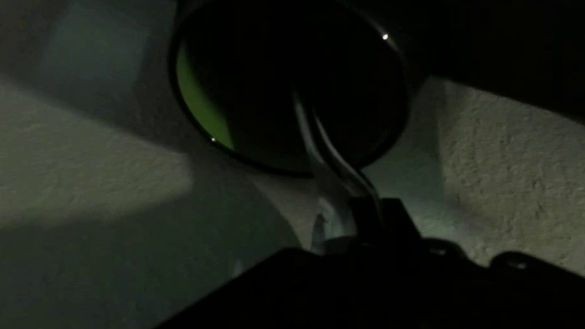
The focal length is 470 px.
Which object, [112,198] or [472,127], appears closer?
[112,198]

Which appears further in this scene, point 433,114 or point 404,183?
point 433,114

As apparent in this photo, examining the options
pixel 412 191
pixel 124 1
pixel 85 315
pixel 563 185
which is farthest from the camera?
pixel 124 1

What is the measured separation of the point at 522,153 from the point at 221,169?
0.164 meters

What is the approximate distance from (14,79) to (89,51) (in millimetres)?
38

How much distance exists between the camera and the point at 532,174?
24.9 centimetres

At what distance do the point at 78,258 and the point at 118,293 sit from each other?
2.1 cm

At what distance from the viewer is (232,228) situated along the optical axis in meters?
0.195

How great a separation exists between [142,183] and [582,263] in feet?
0.667

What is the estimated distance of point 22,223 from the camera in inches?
7.11

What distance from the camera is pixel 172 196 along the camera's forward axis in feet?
0.655

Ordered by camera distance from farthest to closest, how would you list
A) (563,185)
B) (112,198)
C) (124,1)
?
(124,1)
(563,185)
(112,198)

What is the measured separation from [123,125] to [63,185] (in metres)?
0.040

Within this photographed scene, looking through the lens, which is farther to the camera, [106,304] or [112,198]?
[112,198]

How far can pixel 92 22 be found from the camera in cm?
25.7

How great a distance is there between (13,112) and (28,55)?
3.8cm

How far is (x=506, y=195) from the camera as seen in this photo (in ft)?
0.778

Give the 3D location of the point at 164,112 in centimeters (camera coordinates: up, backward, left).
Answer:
(2.5, -22.7, 6.1)

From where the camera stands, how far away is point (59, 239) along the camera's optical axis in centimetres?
17.9

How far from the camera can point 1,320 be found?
0.159 meters

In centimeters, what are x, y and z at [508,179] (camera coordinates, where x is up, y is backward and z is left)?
(-0.8, -24.4, -11.1)

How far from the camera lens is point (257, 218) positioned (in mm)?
201

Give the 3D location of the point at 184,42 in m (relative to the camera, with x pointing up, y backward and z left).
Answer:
(0.039, -0.154, 0.035)
